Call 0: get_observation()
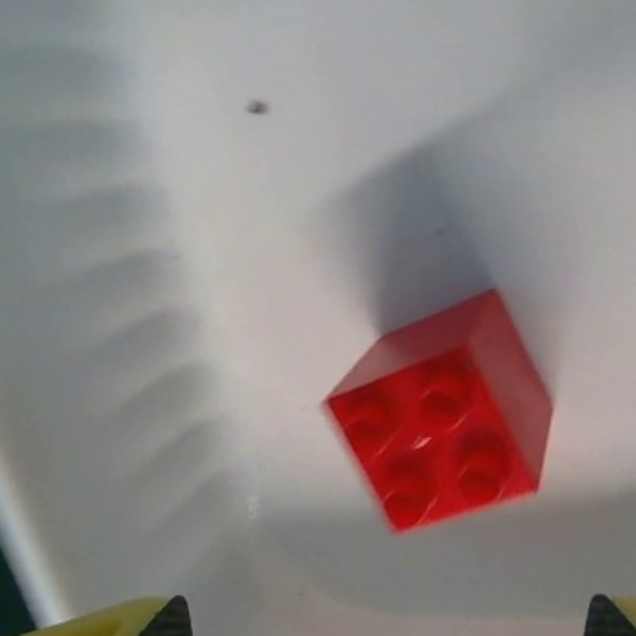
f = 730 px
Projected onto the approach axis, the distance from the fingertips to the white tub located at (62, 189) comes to nine centimetres.
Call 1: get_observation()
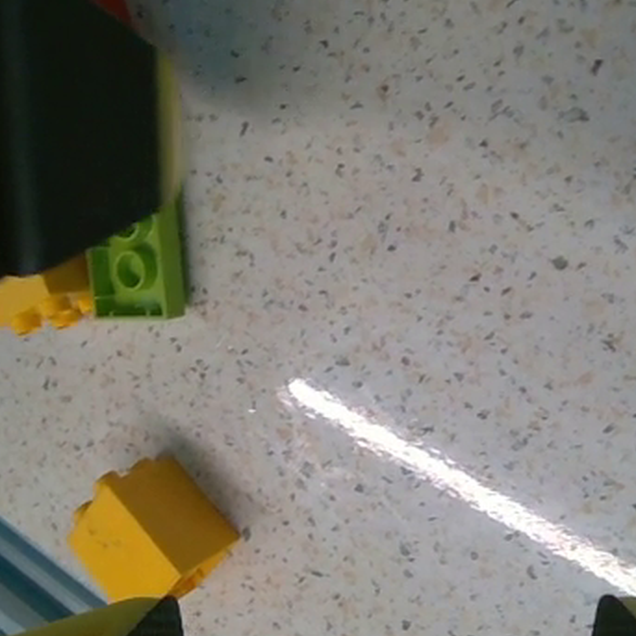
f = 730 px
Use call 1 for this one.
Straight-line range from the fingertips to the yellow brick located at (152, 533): fifteen centimetres.
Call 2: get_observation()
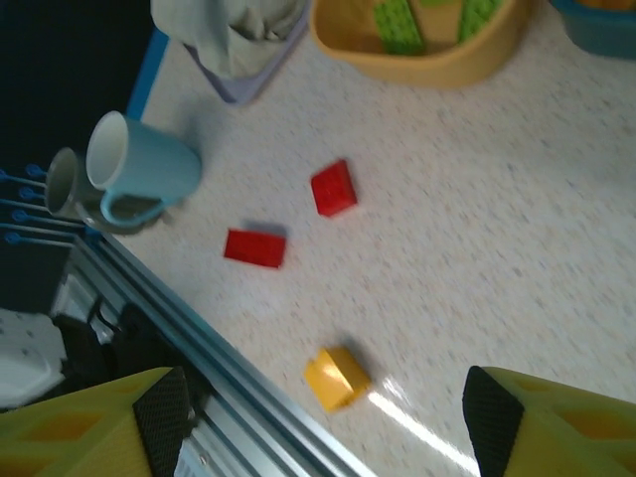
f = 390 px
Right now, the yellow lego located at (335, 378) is twenty-two centimetres from the gripper tips.
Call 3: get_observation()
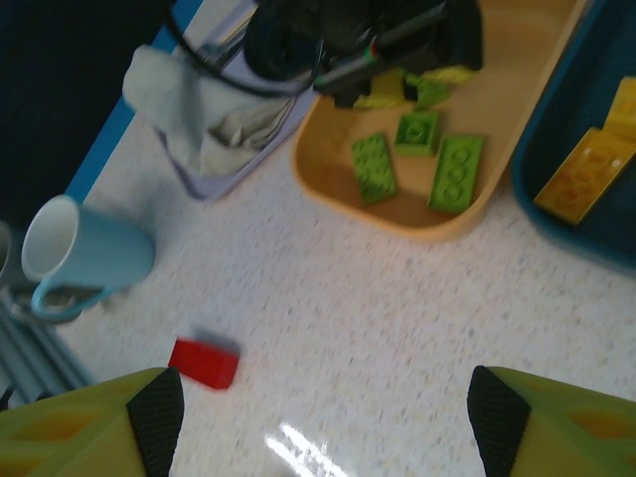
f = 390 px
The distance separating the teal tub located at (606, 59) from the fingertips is thirty-four centimetres.
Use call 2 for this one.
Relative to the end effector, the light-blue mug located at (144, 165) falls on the left.
